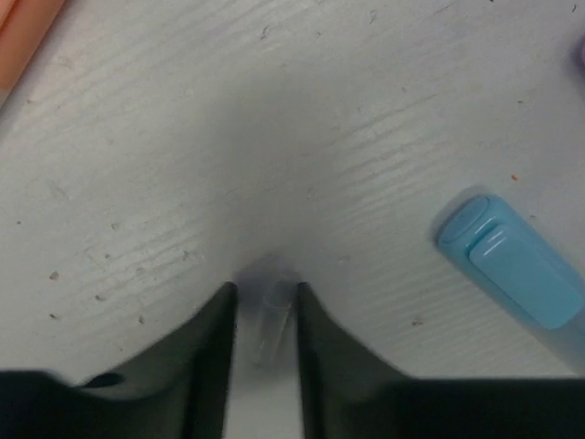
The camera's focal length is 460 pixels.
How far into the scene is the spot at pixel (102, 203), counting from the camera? The depth of the spot at pixel (102, 203) is 14.0 centimeters.
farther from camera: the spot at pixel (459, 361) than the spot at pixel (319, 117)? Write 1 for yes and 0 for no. 1
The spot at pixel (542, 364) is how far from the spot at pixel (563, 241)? In the real scene, the spot at pixel (563, 241) and the spot at pixel (542, 364) are separated by 4.9 centimeters, point to point.
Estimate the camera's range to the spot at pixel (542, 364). Looking through the camera, the spot at pixel (542, 364) is about 16.4 centimeters away.
